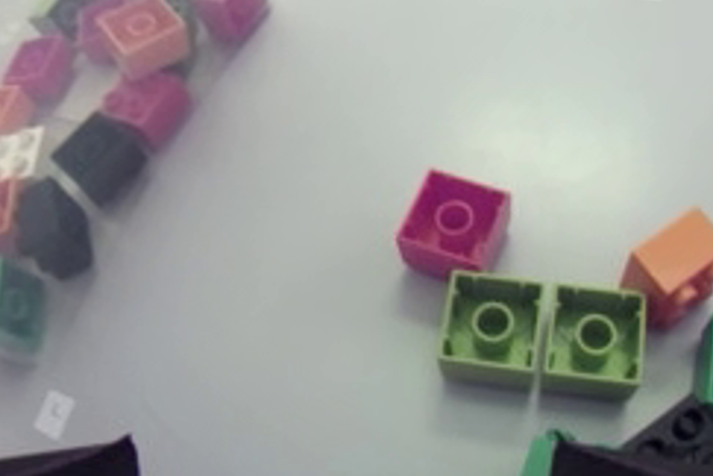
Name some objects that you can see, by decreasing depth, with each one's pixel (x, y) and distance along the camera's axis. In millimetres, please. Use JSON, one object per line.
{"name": "magenta toy block", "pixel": [156, 107], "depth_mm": 280}
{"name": "magenta toy block", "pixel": [450, 224], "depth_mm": 237}
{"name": "magenta toy block", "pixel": [42, 69], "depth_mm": 208}

